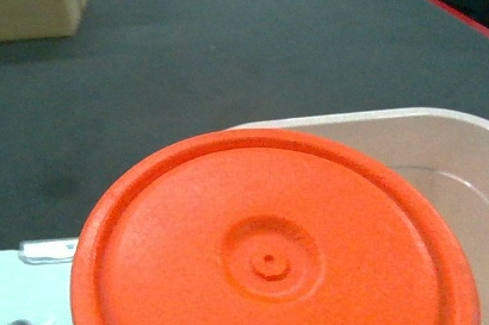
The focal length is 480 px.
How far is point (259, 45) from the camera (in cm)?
89.2
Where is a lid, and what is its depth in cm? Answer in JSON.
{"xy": [274, 301], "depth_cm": 6.2}
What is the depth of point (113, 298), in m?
0.06
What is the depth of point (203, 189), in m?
0.07
